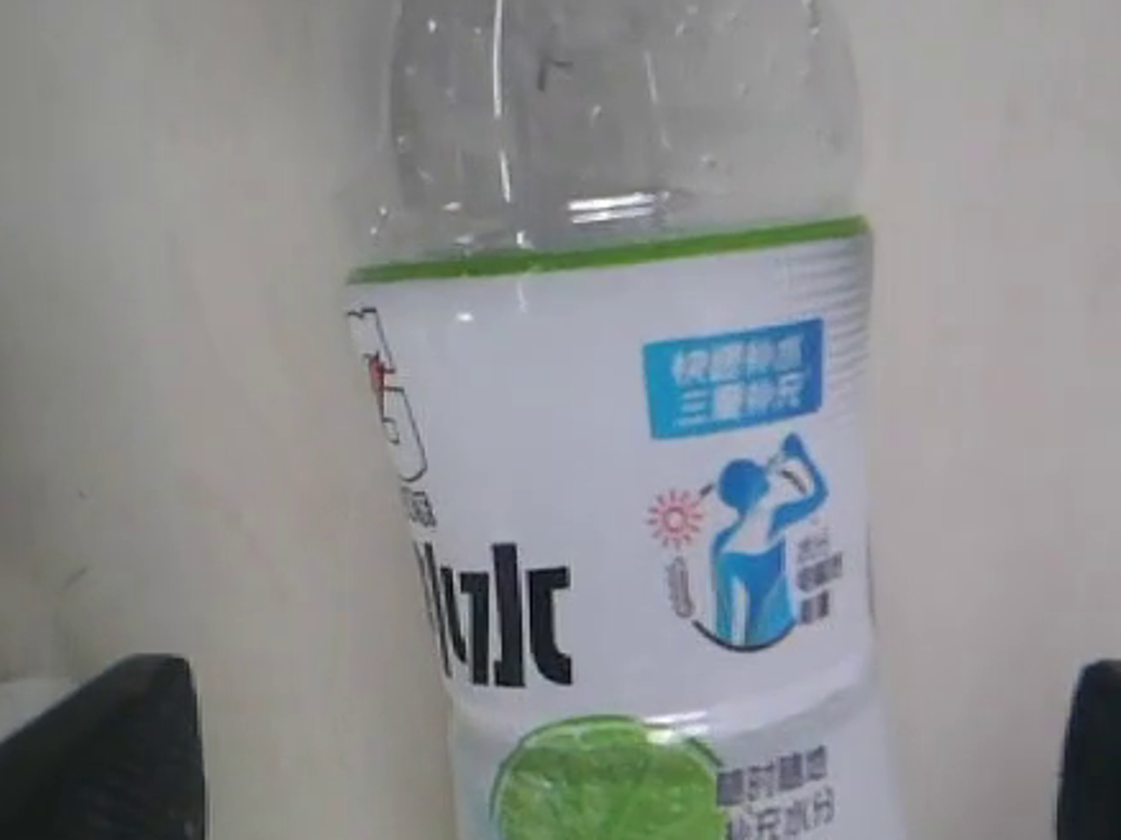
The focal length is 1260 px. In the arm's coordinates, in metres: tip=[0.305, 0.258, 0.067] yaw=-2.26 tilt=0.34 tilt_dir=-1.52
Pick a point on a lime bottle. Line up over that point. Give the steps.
Lime bottle: pixel (625, 554)
Spot straight below the gripper: (594, 682)
Error right in the picture ≈ 0.003 m
Error up in the picture ≈ 0.014 m
Picture right, in the arm's axes = (cos(yaw), sin(yaw)) = (cos(-2.26), sin(-2.26)) = (-0.636, -0.772)
Picture up, in the arm's axes = (-sin(yaw), cos(yaw)) = (0.772, -0.636)
Move = error right * picture right + error up * picture up = 0.003 * (-0.636, -0.772) + 0.014 * (0.772, -0.636) = (0.009, -0.011) m
Target = tip + move = (0.305, 0.258) + (0.009, -0.011) = (0.314, 0.247) m
Length of the move = sqrt(0.009^2 + (-0.011)^2) = 0.014 m
Already lined up (within 0.02 m)? 0.014 < 0.02, so yes
